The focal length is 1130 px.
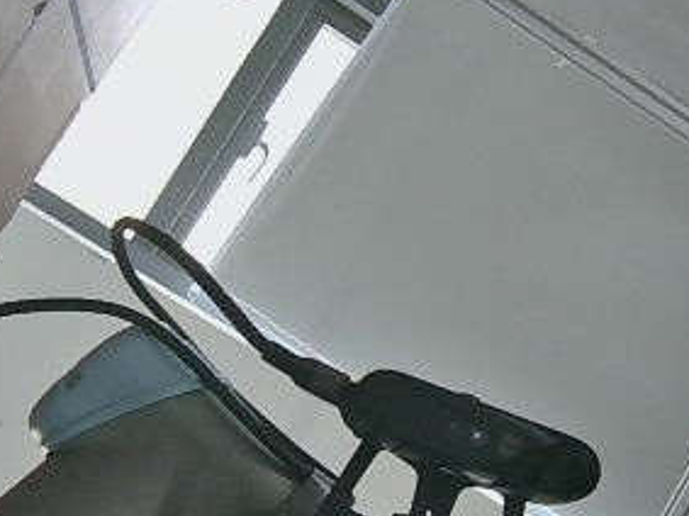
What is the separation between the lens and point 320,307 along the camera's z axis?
2687mm

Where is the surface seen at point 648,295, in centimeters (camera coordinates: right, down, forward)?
(75.2, 9.4, 280.6)

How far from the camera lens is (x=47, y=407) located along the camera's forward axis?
0.545 meters

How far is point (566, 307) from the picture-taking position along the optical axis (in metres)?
2.769

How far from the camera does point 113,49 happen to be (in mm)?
1356

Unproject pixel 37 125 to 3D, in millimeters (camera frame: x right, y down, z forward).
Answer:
(-328, -141, 1223)

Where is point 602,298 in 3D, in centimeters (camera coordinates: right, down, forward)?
(63.3, 10.0, 278.6)

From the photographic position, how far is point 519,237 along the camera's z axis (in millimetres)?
2775

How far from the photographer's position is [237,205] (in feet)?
9.316

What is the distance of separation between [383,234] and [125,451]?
2.239 m

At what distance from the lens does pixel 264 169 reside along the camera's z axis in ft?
9.381

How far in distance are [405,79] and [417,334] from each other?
2.035 ft

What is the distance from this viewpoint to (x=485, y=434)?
0.385m

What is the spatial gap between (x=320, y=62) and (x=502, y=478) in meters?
2.600

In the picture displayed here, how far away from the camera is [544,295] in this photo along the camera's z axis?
2.764 metres
